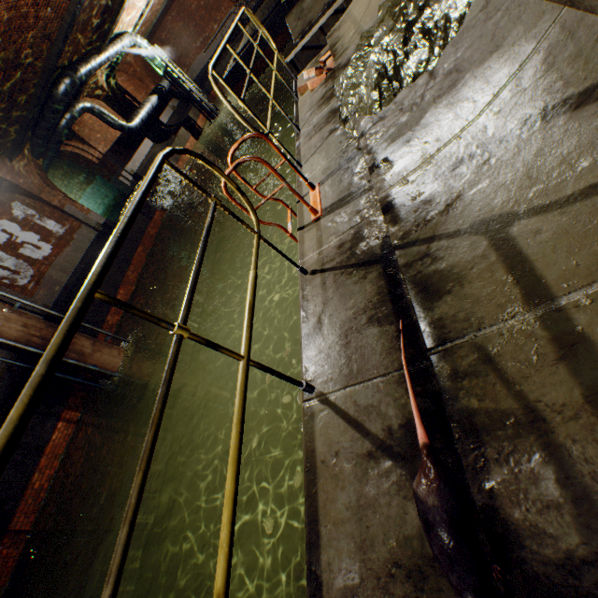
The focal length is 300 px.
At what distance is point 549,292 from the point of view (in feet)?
3.69

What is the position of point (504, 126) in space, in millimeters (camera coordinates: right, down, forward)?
(1076, -905, 1569)

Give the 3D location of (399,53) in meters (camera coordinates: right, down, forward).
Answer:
(0.84, -2.04, 2.49)

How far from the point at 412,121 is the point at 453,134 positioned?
0.53 meters

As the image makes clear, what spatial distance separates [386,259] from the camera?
197 cm

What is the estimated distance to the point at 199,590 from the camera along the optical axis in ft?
25.7

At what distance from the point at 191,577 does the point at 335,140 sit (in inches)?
433

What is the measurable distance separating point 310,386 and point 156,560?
1063 centimetres

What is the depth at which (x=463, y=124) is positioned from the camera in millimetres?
1822

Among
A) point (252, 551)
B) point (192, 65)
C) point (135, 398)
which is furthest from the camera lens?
point (192, 65)

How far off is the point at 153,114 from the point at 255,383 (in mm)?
21660

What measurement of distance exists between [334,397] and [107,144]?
838 inches

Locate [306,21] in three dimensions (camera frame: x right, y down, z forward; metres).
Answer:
(0.21, -7.35, 7.94)

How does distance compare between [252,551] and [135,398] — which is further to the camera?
[135,398]

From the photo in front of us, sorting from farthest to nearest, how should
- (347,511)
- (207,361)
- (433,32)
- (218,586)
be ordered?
(207,361)
(433,32)
(347,511)
(218,586)

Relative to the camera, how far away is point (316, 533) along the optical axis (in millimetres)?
1441

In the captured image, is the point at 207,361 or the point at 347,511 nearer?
the point at 347,511

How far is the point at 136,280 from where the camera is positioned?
1231 centimetres

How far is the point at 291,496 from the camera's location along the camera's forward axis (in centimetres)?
767

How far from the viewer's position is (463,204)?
5.23 feet

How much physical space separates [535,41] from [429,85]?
84 cm

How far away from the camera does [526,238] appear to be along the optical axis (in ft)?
4.16

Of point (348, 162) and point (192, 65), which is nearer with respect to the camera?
point (348, 162)
